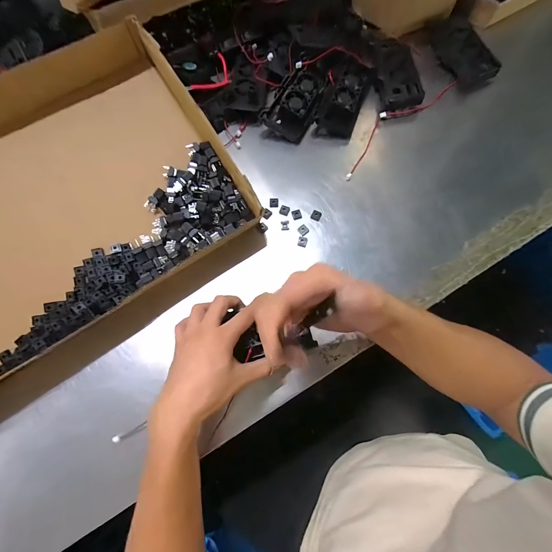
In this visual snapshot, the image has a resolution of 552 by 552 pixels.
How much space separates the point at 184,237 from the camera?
0.36 m

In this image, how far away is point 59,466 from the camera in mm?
365

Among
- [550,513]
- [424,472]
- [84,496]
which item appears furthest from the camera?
[84,496]

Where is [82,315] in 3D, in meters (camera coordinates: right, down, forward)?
(-0.251, 0.051, 0.350)

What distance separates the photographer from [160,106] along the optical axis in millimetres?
431

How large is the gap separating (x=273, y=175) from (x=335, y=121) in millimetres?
136

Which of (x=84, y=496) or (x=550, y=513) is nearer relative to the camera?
(x=550, y=513)

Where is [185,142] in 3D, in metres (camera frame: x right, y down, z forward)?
(-0.158, -0.232, 0.468)

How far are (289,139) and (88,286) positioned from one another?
0.37m

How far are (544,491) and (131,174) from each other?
2.240 feet

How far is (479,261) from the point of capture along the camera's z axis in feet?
1.20

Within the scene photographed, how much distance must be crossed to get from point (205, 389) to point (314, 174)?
0.33 m

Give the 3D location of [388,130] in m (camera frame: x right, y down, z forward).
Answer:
(0.188, -0.243, 0.450)

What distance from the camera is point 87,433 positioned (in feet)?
1.24

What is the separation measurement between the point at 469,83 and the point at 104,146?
632 mm

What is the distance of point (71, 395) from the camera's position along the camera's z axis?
14.11 inches

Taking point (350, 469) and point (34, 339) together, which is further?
point (350, 469)

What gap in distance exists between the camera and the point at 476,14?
490 millimetres

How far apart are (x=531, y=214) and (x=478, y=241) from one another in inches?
3.86

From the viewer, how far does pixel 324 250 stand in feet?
1.23

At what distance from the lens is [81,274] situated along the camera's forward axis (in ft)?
1.18

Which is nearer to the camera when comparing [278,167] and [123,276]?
[123,276]

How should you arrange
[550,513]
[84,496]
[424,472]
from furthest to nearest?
1. [84,496]
2. [424,472]
3. [550,513]
